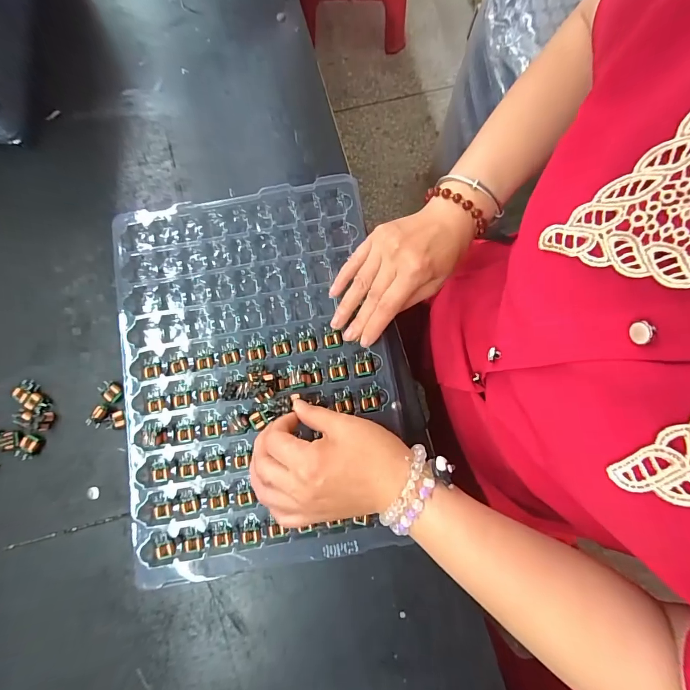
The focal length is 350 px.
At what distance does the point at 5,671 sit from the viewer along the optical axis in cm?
29.3

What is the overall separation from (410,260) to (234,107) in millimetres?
272

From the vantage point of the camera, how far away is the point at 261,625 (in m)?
0.300

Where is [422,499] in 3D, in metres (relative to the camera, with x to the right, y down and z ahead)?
(0.051, 0.102, 0.235)

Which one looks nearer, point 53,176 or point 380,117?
point 53,176

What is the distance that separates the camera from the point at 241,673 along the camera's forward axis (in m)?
0.292

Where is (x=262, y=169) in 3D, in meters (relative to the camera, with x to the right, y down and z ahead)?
(-0.084, -0.180, 0.364)

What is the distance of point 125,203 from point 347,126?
39.60 inches

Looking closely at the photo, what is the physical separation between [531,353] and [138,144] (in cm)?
43.1

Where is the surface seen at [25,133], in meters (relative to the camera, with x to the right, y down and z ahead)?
(-0.339, -0.224, 0.376)

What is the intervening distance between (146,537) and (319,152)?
38.9 centimetres

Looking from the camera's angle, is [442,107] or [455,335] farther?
[442,107]

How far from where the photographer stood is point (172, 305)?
0.335 m

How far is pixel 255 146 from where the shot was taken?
1.216ft

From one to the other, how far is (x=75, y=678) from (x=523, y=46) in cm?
91.9

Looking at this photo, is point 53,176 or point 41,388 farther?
point 53,176

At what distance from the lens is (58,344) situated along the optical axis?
342 millimetres

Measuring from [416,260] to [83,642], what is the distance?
41.7 cm

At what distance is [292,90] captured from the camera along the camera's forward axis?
37.9cm

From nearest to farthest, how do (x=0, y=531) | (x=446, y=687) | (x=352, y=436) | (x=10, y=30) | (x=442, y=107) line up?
(x=352, y=436), (x=446, y=687), (x=0, y=531), (x=10, y=30), (x=442, y=107)

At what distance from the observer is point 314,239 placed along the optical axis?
13.77 inches

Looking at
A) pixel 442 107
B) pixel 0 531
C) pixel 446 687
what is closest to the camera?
pixel 446 687

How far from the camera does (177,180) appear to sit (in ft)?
1.209
